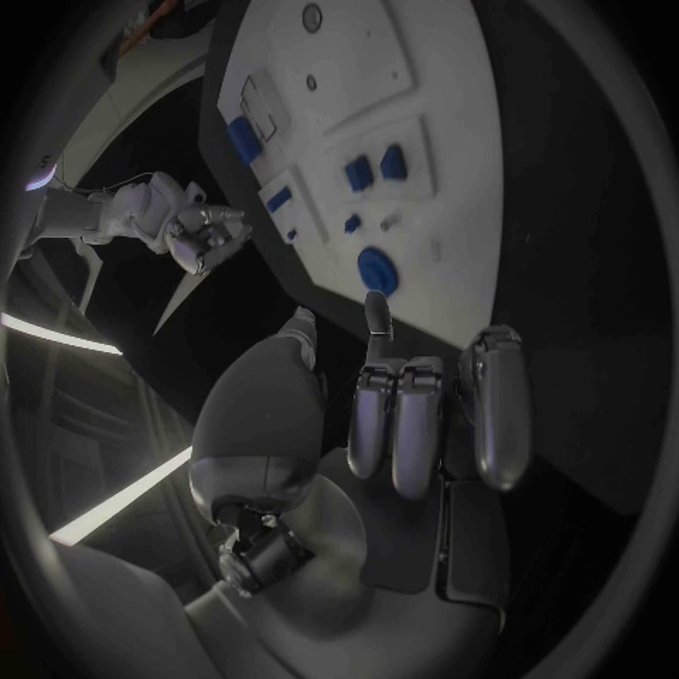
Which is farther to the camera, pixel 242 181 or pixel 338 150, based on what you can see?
pixel 242 181

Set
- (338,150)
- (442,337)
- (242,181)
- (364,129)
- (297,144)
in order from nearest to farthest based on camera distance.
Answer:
(364,129) < (338,150) < (297,144) < (442,337) < (242,181)

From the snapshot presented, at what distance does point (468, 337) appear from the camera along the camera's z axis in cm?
20.6

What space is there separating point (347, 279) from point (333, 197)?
5.25 inches

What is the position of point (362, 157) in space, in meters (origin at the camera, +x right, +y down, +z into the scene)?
(0.017, -0.128, 0.140)

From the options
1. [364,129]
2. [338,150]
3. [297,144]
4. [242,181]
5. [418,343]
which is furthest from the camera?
[242,181]

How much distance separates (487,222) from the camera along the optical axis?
4.41 inches

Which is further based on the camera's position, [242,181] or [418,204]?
[242,181]

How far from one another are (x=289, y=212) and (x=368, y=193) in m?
0.173

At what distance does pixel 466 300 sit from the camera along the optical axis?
17.7cm

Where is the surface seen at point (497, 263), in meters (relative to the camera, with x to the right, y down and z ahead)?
(0.128, -0.051, 0.126)

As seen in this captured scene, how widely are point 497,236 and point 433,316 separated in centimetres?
12.8

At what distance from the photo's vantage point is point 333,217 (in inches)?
9.59

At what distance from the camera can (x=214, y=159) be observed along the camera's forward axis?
14.95 inches

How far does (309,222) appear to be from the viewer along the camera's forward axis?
270 millimetres

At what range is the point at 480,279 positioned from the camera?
0.148m

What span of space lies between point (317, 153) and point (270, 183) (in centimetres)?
12.5

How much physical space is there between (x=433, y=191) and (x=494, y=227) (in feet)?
0.169

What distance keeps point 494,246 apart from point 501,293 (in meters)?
0.045

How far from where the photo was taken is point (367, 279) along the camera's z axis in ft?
0.821

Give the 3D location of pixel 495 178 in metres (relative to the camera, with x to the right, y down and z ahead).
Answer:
(0.101, -0.086, 0.087)

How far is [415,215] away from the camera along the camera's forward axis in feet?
0.520

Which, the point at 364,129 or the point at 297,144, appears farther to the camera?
the point at 297,144
